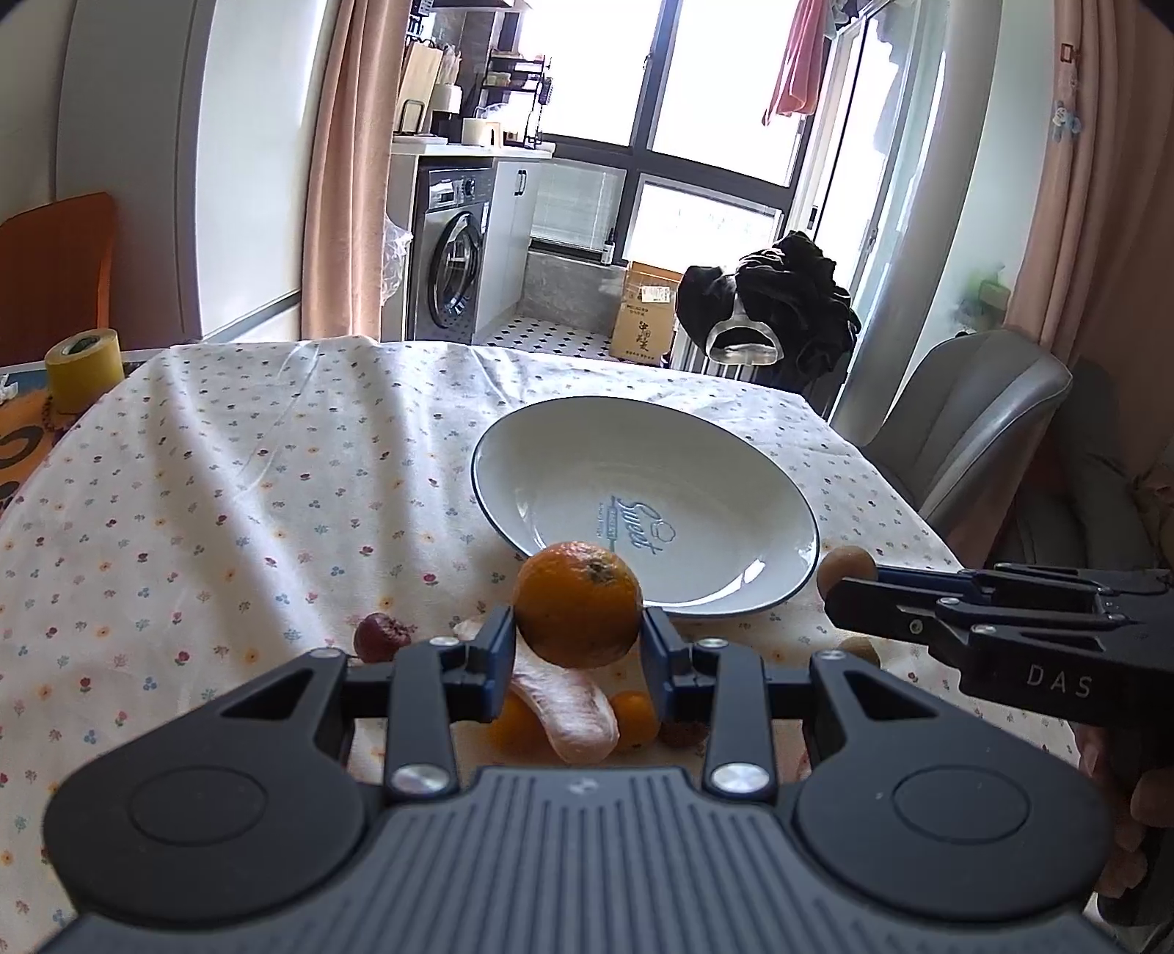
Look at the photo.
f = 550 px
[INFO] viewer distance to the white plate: 34.3 centimetres
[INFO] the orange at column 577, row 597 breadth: 3.4 centimetres
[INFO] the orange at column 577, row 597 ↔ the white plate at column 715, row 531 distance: 22.3 centimetres
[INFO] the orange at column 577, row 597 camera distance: 13.8 centimetres
